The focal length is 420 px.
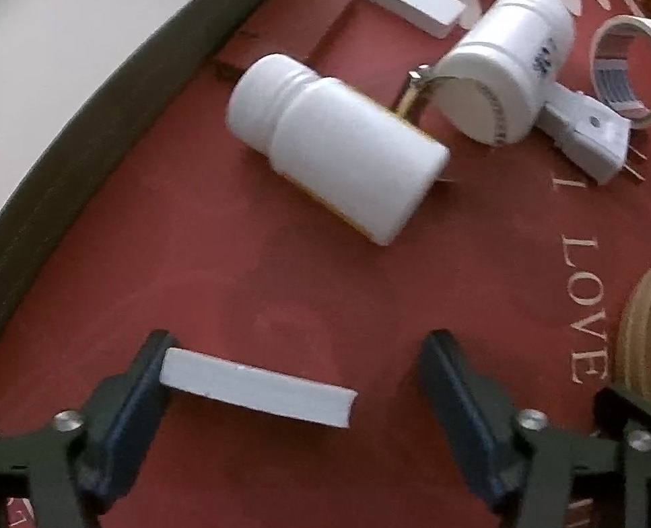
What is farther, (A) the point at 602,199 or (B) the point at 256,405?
(A) the point at 602,199

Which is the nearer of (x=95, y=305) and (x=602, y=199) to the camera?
(x=95, y=305)

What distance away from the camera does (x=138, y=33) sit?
0.149 m

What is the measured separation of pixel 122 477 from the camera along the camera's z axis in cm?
6.9

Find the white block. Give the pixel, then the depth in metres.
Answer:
(258,387), 0.099 metres

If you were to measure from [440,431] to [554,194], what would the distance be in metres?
0.099

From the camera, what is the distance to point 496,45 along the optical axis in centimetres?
11.3

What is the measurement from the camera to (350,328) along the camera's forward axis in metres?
0.127

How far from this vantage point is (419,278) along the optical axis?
5.19 inches

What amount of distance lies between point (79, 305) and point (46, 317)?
1.5 centimetres

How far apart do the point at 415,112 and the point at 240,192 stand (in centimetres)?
6.6

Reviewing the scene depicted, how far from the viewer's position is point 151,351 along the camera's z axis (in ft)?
0.327

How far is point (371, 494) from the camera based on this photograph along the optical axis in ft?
0.372

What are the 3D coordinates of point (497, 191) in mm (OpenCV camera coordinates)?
(64, -26, 142)

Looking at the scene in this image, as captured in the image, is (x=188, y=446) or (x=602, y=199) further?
(x=602, y=199)

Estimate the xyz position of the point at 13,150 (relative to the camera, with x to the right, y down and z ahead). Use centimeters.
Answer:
(-12.9, -4.5, 13.2)

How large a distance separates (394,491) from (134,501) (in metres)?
0.082

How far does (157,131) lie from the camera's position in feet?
0.460
